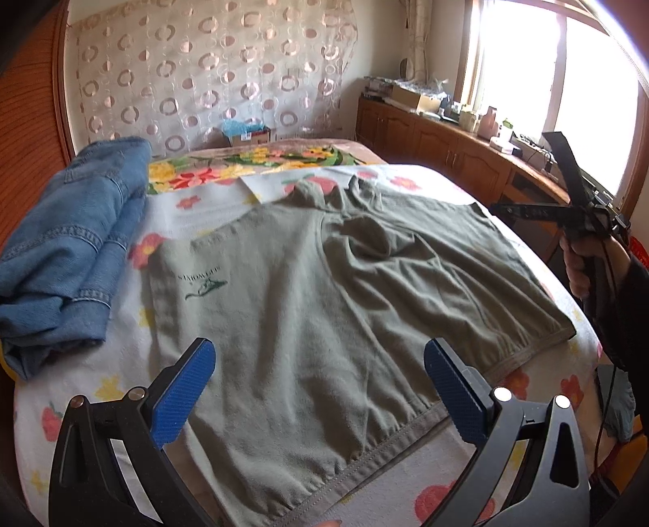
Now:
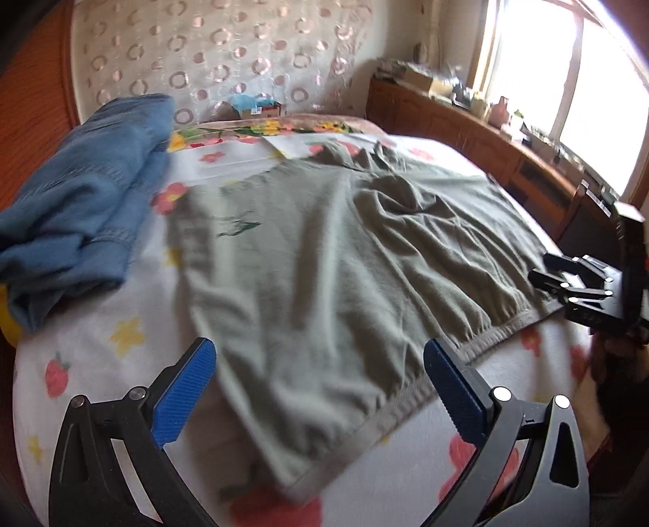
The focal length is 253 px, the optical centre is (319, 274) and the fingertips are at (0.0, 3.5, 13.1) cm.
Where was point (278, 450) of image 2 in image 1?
[238, 510]
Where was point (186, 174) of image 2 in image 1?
[162, 223]
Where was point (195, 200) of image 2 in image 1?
[166, 257]
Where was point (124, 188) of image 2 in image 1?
[99, 245]
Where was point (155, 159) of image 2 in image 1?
[132, 208]
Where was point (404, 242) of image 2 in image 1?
[374, 295]
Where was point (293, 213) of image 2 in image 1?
[259, 268]
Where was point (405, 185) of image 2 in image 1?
[377, 228]
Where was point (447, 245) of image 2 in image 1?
[423, 294]
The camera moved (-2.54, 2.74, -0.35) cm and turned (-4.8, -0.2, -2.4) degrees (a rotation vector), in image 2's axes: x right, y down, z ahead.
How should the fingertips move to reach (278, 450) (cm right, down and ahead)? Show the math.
Match in image 1: (238, 510)
Lens distortion: too large to triangulate
Estimated depth ≈ 9.3 cm
Right of the camera ≈ -1.9 cm
Down from the camera ≈ 8.1 cm
Offset = (right, down, depth) - fingertips = (-1.9, 8.1, 9.3) - (0.0, 3.5, 13.1) = (-1.9, 4.6, -3.8) cm
Would closing now pinch that exact spot? no
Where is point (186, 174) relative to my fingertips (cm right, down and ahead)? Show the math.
Match in image 1: (162, 223)
Lens distortion: too large to triangulate
Estimated depth ≈ 24.3 cm
Right of the camera ≈ -15.2 cm
Down from the camera ≈ -11.4 cm
Offset = (right, down, depth) - fingertips = (-15.2, -11.4, 24.3) - (0.0, 3.5, 13.1) = (-15.2, -14.9, 11.2) cm
Would closing now pinch that exact spot? no
